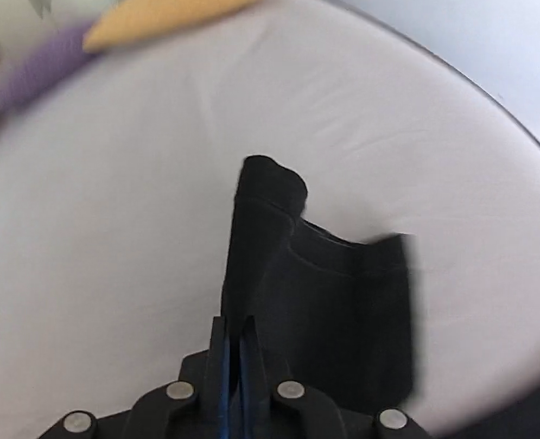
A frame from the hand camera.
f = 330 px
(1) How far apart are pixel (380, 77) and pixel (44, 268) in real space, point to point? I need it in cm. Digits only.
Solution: 46.9
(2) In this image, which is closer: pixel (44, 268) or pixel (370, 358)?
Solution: pixel (370, 358)
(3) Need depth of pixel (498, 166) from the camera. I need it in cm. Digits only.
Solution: 26.2
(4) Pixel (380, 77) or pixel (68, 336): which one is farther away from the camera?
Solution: pixel (380, 77)
